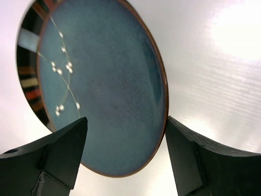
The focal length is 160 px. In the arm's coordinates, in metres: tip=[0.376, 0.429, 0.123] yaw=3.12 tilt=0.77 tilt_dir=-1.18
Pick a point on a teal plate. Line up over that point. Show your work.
Teal plate: at (110, 81)
Spot straight below the gripper: (134, 113)
Gap right in the picture ≈ -0.030 m
Gap up in the picture ≈ 0.033 m
Picture right, in the arm's axes = (cos(yaw), sin(yaw)) = (cos(3.12), sin(3.12)) = (-1.000, 0.022)
Picture up, in the arm's axes = (-sin(yaw), cos(yaw)) = (-0.022, -1.000)
Move = gap right × picture right + gap up × picture up = -0.030 × (-1.000, 0.022) + 0.033 × (-0.022, -1.000) = (0.029, -0.034) m
Target = tip + move = (0.376, 0.429) + (0.029, -0.034) = (0.405, 0.395) m
Distance to move = √(0.029² + (-0.034)²) = 0.045 m
Lined up already (within 0.02 m)? 0.045 ≥ 0.02, so no
